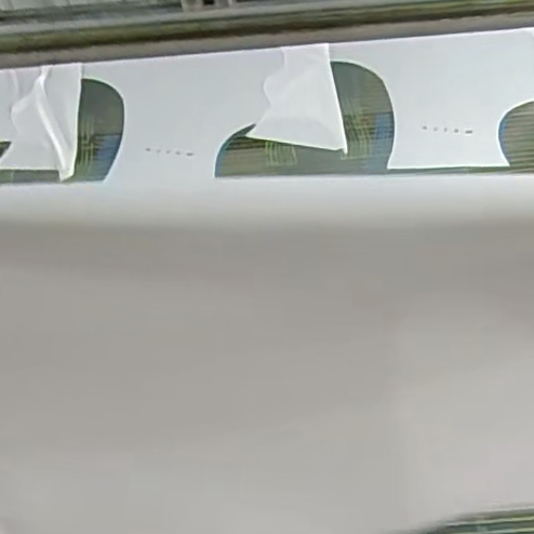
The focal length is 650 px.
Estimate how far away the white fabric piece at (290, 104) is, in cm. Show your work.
Opposite edges: (301, 45), (300, 146)
True span ≈ 15.4 cm
Apparent span = √((301 - 300)² + (146 - 45)²) = 101 px
Depth = focal length · true span / apparent span = 650 · 15.4 / 101 = 99.1 cm
